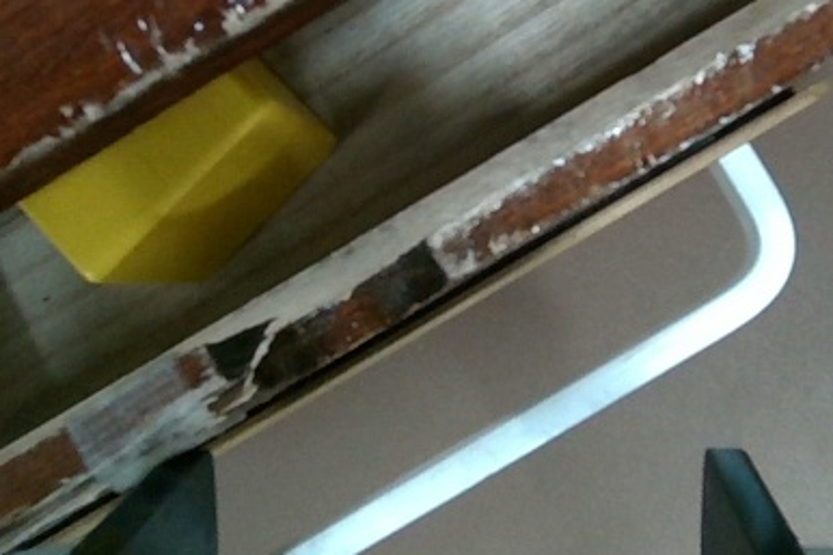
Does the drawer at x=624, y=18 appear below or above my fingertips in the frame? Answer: Above.
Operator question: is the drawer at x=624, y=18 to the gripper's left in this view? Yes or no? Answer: No.
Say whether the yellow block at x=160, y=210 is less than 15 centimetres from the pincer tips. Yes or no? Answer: Yes.
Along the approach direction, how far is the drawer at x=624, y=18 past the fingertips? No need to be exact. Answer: 6 centimetres.
